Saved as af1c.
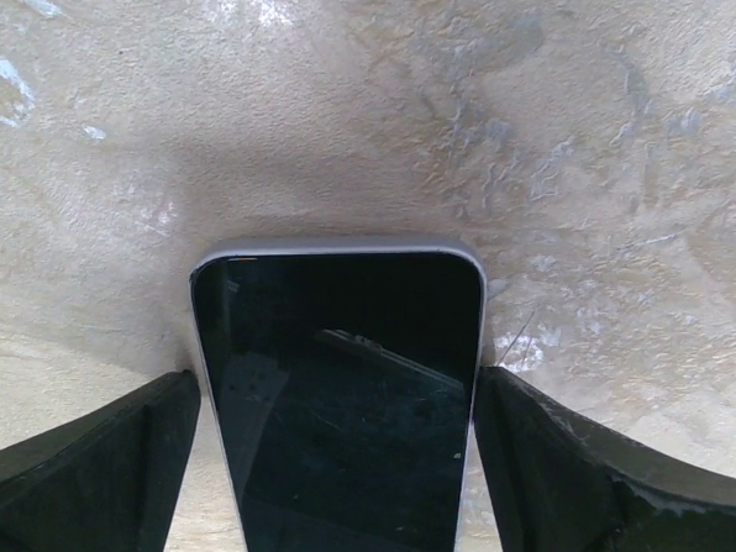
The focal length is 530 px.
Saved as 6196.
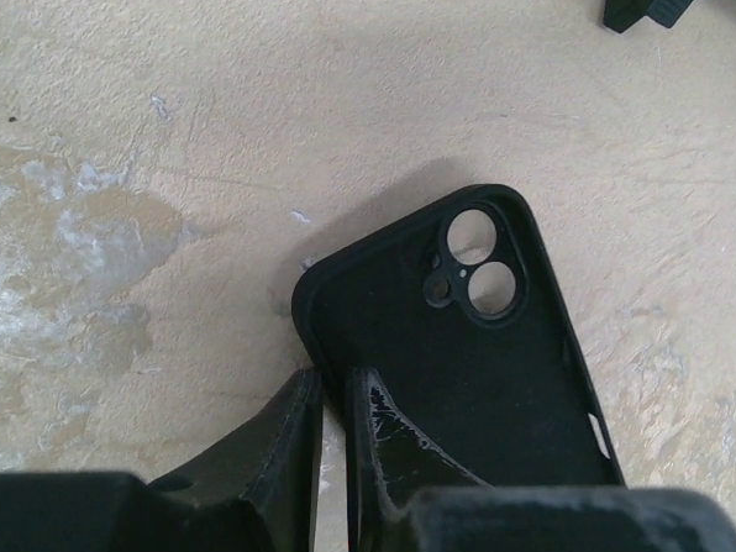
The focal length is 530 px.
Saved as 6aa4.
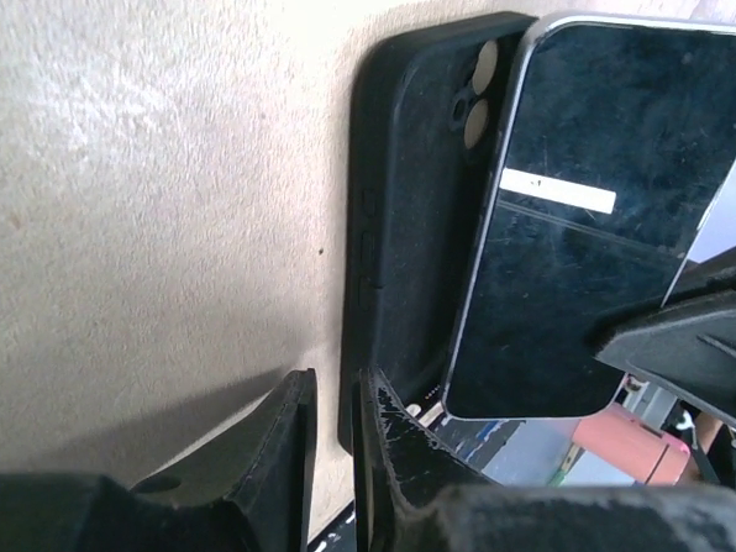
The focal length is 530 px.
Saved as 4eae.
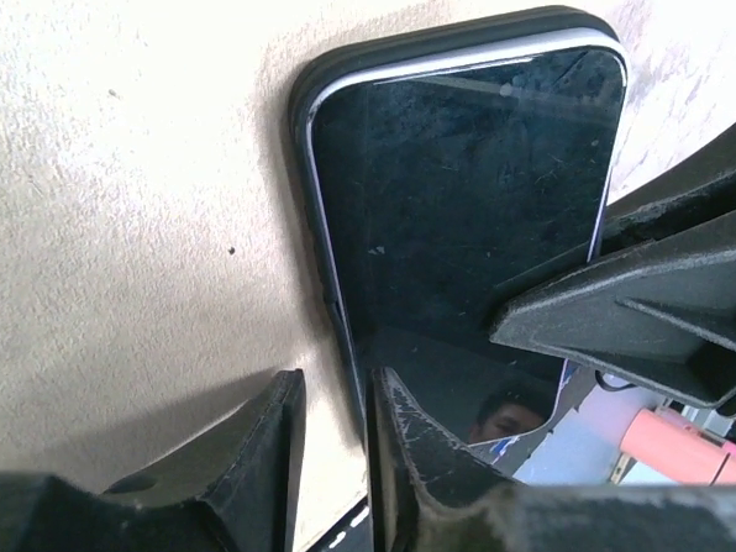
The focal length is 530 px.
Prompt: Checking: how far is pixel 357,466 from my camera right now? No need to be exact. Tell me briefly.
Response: Estimated at 0.21 meters.

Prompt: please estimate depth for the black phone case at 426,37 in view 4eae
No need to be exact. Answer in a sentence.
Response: Its depth is about 0.11 meters.

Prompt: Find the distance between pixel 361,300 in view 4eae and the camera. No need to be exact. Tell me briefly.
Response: Approximately 0.14 meters.

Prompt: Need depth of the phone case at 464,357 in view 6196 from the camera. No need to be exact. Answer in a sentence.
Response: That's 0.17 meters.

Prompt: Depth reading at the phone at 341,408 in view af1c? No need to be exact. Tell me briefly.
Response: Around 0.14 meters.

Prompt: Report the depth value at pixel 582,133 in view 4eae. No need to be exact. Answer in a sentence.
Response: I'd estimate 0.12 meters.

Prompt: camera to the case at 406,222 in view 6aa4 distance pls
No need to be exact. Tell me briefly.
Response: 0.14 meters, roughly.

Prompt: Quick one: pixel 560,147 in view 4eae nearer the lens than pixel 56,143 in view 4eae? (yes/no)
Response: no

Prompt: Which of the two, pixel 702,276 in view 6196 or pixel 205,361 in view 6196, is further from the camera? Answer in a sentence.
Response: Pixel 702,276 in view 6196 is the more distant one.

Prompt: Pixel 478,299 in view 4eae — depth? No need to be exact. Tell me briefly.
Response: 0.15 meters or so.

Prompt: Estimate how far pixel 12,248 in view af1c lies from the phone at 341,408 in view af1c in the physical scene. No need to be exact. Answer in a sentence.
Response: It comes to 0.09 meters.

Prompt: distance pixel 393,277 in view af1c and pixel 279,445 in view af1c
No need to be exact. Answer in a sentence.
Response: The distance is about 0.06 meters.

